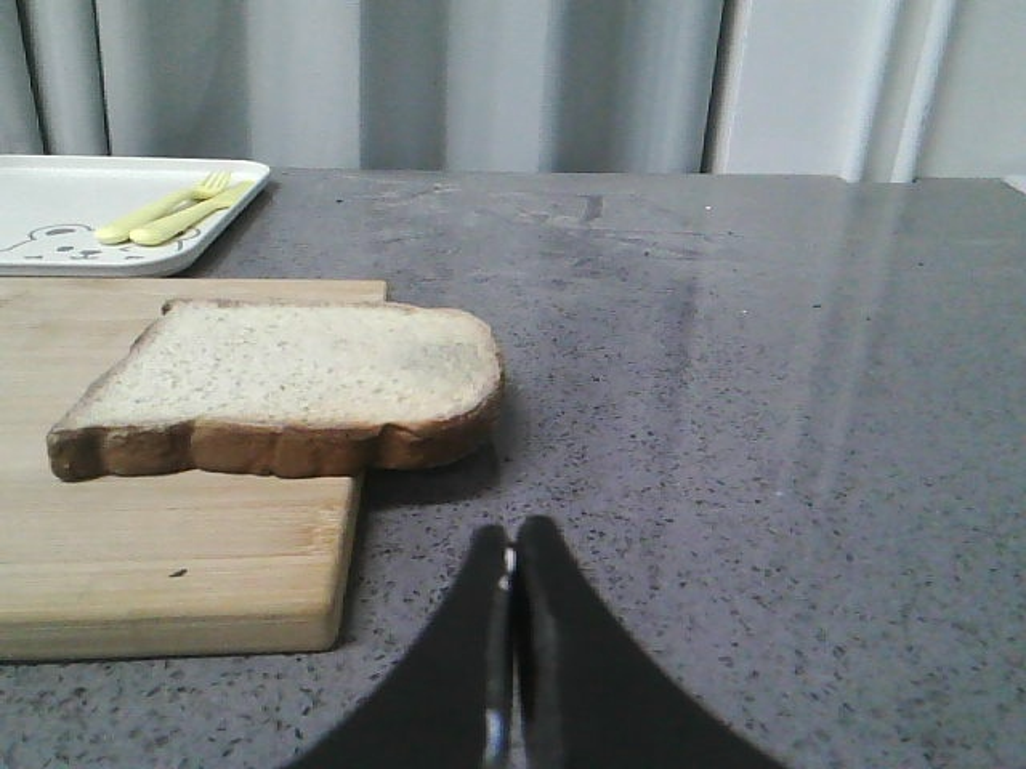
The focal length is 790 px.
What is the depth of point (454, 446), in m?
0.26
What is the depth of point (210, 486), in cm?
24.7
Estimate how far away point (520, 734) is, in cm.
9.3
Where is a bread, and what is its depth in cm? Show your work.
Pixel: (290, 390)
Endpoints: (86, 392), (503, 386)
Size in the image = sqrt((503 - 86)**2 + (392 - 386)**2) = 417 px
Physical size ~ 13.9 cm
Depth = focal length * physical size / size in the image = 790 * 13.9 / 417 = 26.3 cm
